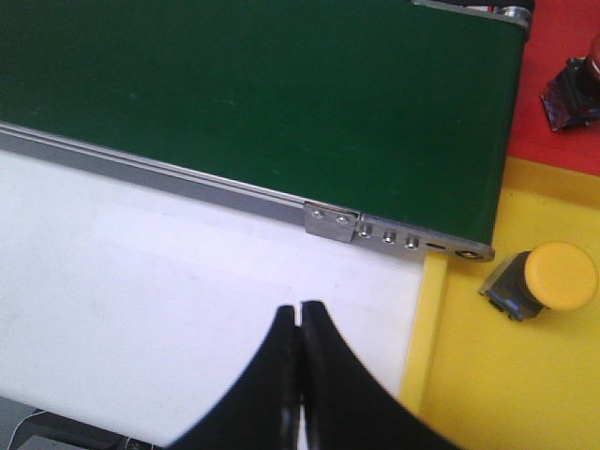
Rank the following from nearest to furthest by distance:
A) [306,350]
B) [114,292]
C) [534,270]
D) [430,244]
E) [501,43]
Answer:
[306,350] < [534,270] < [430,244] < [501,43] < [114,292]

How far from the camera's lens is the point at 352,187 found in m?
0.279

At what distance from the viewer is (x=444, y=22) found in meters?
0.308

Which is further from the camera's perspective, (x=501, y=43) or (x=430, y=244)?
(x=501, y=43)

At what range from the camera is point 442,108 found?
29.1cm

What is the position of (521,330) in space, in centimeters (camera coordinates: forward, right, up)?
(31.5, 15.2, -7.9)

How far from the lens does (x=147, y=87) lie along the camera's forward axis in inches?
11.90

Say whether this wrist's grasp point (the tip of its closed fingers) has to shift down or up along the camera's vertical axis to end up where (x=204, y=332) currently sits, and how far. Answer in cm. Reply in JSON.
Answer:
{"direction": "down", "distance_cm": 5.0}

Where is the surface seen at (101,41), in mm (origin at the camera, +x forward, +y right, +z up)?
(313, -131, 116)

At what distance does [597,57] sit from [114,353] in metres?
0.370

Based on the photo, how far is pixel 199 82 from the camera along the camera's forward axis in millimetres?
302

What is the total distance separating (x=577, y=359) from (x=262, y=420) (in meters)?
0.314

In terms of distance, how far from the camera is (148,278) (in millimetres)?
334

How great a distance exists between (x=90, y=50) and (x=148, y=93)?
0.174ft

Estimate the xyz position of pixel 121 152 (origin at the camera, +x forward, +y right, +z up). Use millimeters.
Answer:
(290, -110, 39)

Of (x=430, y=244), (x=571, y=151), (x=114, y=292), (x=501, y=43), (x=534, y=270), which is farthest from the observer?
(x=571, y=151)

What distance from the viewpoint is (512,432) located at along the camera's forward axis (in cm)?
29.7

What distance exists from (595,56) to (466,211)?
13.3 centimetres

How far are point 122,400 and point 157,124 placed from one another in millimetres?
185

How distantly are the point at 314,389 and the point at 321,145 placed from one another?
220mm

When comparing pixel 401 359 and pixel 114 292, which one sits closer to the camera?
pixel 401 359

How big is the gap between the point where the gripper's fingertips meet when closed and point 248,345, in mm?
214

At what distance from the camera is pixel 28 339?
32.4 centimetres

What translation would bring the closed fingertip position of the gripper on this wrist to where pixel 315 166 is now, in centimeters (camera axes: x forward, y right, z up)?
(16.7, 0.8, 6.1)

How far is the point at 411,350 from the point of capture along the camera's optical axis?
0.944 ft

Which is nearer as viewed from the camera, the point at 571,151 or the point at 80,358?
the point at 80,358

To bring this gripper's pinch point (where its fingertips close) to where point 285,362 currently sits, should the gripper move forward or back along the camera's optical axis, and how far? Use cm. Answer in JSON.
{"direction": "back", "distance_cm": 3.1}
